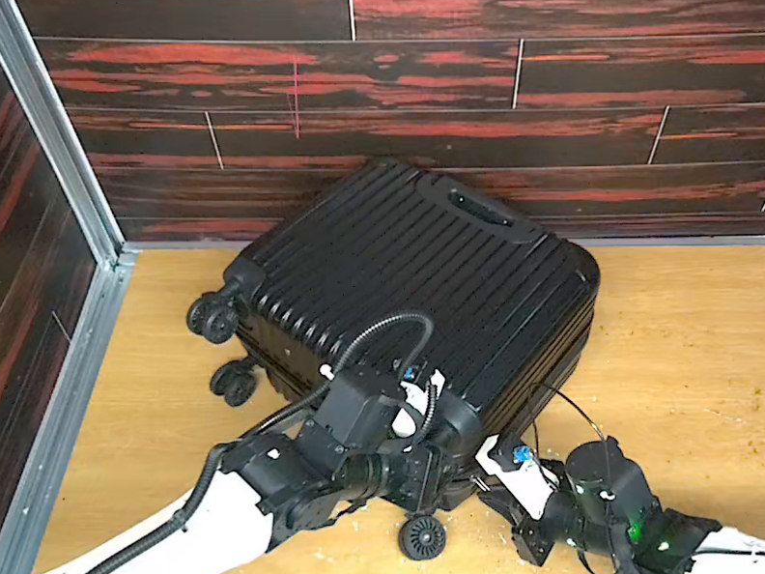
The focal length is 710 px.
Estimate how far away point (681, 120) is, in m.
1.048
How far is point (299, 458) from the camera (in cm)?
59.1
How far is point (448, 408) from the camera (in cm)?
77.9
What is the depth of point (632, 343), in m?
1.101
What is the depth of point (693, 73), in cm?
99.0
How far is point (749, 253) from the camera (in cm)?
122.0
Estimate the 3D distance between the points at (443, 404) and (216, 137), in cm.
57.8
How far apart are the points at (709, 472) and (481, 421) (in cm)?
37.9
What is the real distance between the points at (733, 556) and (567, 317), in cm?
35.1
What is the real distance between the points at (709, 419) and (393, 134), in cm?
62.0
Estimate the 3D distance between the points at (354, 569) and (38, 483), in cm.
47.3
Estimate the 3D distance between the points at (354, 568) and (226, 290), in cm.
38.6
